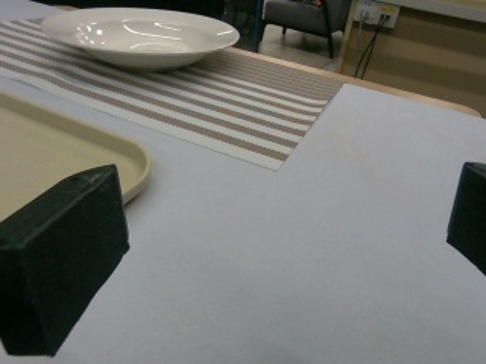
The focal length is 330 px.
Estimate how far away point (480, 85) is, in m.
1.361
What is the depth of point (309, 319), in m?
0.144
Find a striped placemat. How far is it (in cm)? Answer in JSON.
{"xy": [239, 103], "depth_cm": 32.3}
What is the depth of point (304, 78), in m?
0.410
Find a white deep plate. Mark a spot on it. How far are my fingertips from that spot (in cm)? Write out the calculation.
Where the fingertips would meet: pixel (289, 201), depth ≈ 11.2 cm
White deep plate: pixel (149, 40), depth ≈ 43.1 cm
Ahead = object depth - fingertip depth = 43.1 - 11.2 = 31.9 cm
Right of the fingertips ≈ -15.8 cm
Down from the fingertips ≈ -19.2 cm
Total distance = √(ahead² + right² + down²) = √(31.9² + (-15.8)² + (-19.2)²) = 40.4 cm
